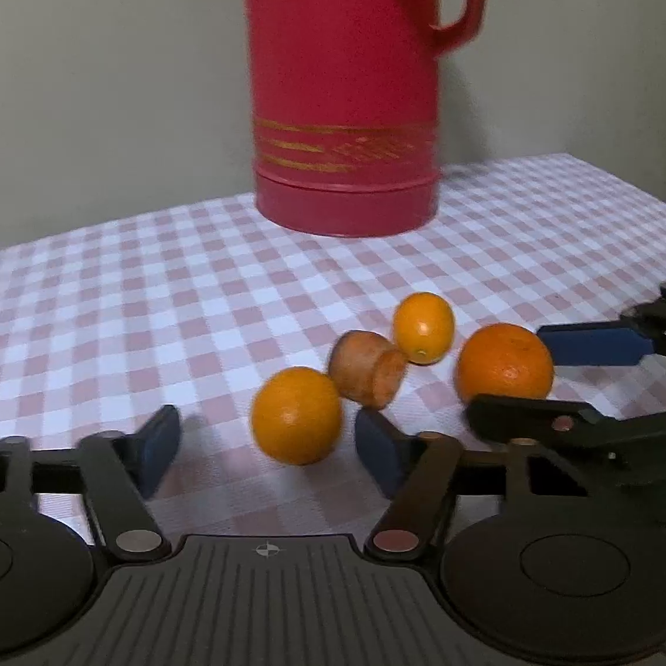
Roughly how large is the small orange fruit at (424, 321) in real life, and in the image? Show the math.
Actual size ≈ 3.2 cm
Edge pixels: (424, 292), (424, 364)
Apparent size = 364 − 292 = 72 px
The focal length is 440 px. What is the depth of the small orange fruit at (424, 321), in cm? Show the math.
Depth = focal length × actual size ÷ apparent size = 440 × 3.2 ÷ 72 = 19.6 cm
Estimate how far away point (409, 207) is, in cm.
29.8
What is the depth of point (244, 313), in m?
0.237
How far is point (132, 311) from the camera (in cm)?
24.5
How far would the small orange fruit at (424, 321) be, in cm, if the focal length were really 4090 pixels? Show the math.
Depth = focal length × actual size ÷ apparent size = 4090 × 3.2 ÷ 72 = 181.8 cm
